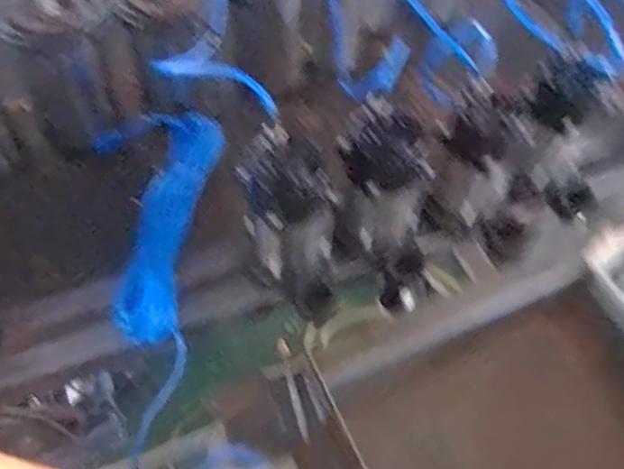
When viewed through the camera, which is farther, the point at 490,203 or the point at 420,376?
the point at 420,376

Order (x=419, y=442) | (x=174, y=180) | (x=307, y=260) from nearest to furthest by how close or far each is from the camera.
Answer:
(x=307, y=260) → (x=174, y=180) → (x=419, y=442)

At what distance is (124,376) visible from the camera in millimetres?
1390

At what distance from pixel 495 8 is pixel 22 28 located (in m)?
0.84

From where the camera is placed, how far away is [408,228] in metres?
0.77

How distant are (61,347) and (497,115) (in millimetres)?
594

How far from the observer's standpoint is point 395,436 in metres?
0.98

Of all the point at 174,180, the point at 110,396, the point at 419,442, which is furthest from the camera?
the point at 110,396

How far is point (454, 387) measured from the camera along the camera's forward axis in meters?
0.97

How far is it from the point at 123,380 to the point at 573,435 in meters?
0.97

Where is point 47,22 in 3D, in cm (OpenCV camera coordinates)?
(-34.1, -27.4, 76.7)

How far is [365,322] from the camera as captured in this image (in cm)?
76.9

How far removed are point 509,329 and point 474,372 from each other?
9.0cm

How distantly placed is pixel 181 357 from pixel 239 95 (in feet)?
1.55

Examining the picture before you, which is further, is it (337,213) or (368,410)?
(368,410)

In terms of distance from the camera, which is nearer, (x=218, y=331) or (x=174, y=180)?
(x=218, y=331)

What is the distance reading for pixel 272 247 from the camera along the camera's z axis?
745 millimetres

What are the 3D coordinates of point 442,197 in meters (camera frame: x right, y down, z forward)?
(0.172, -0.048, 0.785)

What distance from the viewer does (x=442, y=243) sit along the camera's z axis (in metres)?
0.82

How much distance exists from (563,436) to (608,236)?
1.171 ft

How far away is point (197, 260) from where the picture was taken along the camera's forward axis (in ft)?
2.60

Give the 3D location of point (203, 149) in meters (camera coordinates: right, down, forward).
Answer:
(-0.157, -0.123, 0.859)

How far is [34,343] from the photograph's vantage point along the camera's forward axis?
0.71m
